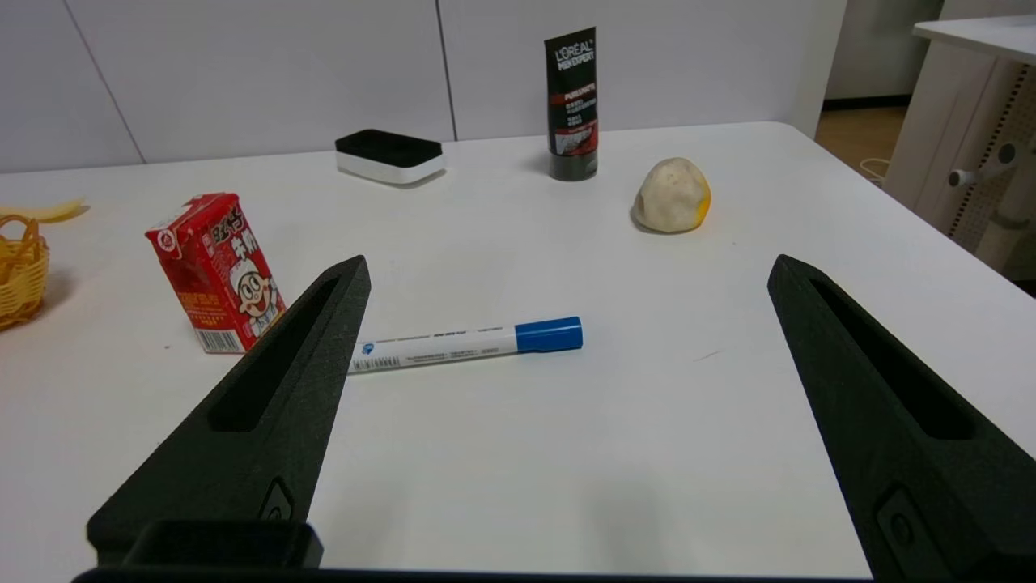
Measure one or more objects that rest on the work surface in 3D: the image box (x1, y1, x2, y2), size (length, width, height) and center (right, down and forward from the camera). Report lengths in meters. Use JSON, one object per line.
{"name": "blue whiteboard marker", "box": [349, 317, 583, 374], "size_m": [0.142, 0.015, 0.018], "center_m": [-0.031, 0.037, 0.330]}

